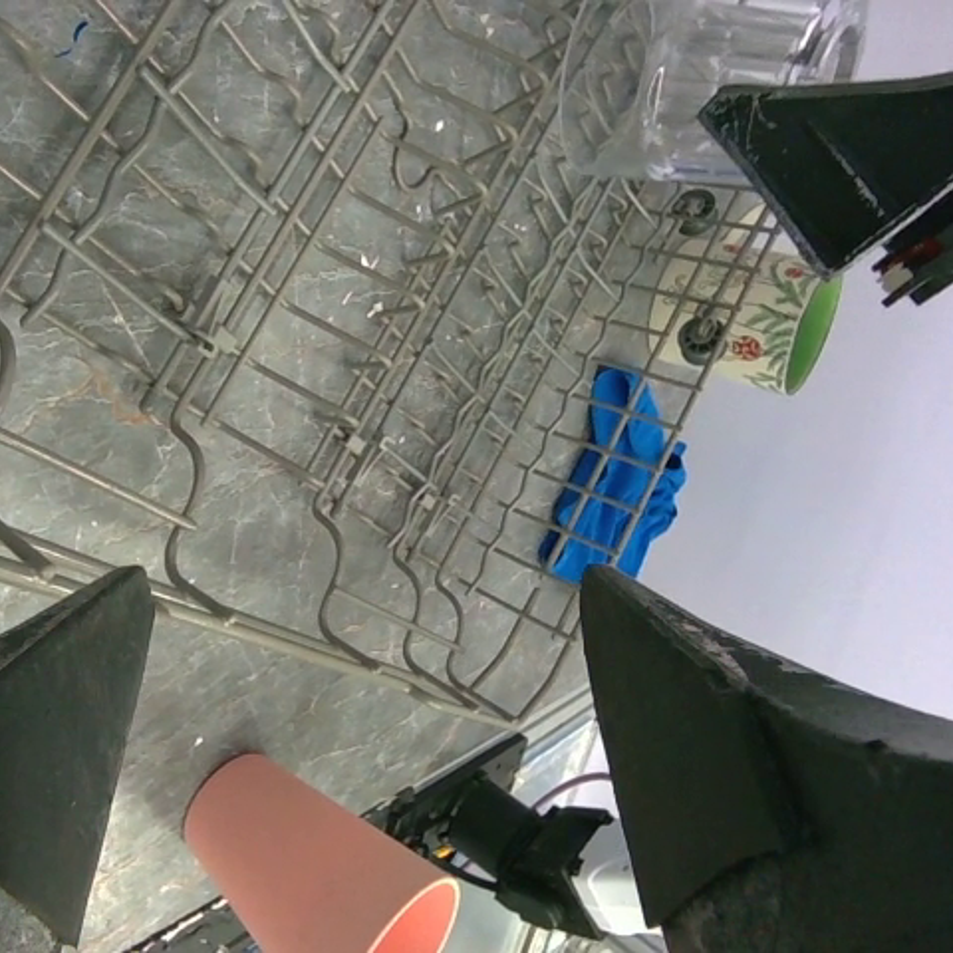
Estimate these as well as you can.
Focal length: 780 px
Relative to the salmon-pink tumbler, is steering to the left a move away from or toward it? -> toward
With the camera held level facing north, which way from centre lies the salmon-pink tumbler, east or west? -> west
Cutting the print down the middle and keeping only the right piece, would you still have most of the grey dish rack at (x=239, y=298)? -> no
Say the grey dish rack at (x=239, y=298) is blown rightward. Does it drift toward the edge or the middle of the image? -> the middle
